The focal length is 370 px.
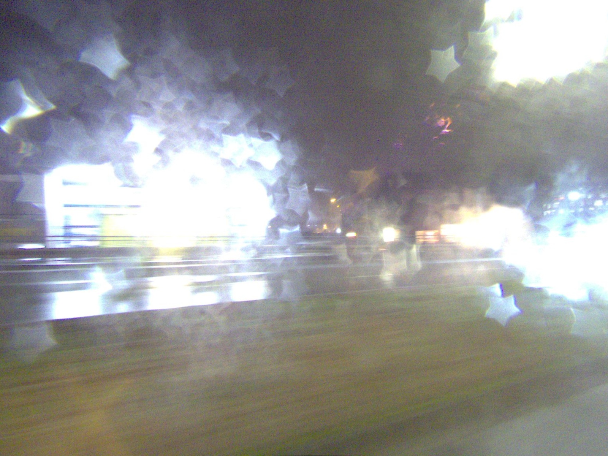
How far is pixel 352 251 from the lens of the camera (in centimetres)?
2451

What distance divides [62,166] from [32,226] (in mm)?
3782

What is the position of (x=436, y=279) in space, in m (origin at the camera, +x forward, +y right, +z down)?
(9.76, 3.49, 1.30)

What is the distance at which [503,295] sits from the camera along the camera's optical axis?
24.4ft

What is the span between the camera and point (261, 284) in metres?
10.1

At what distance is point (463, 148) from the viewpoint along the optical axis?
651cm

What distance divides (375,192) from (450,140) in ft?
96.2

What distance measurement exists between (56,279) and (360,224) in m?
30.0

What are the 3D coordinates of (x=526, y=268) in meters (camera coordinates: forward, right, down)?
(7.90, 4.82, 0.85)

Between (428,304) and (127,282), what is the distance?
818cm

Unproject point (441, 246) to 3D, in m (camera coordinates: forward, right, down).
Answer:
(19.81, 7.41, 0.95)

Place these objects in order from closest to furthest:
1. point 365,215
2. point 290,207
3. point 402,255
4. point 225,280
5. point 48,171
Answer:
point 225,280, point 290,207, point 402,255, point 48,171, point 365,215

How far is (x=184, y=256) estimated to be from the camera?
56.2ft

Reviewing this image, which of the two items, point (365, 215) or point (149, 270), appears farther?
point (365, 215)

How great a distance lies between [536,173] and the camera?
796cm

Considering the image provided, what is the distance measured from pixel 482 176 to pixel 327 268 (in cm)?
1210

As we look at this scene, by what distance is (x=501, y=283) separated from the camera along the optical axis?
8.98 meters

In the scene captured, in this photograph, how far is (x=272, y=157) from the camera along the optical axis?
56.5 feet

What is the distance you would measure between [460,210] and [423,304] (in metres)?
32.0

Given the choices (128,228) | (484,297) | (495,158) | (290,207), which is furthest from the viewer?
(128,228)

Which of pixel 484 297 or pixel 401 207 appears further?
pixel 401 207

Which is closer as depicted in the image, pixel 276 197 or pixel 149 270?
pixel 149 270

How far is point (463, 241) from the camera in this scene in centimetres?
2055
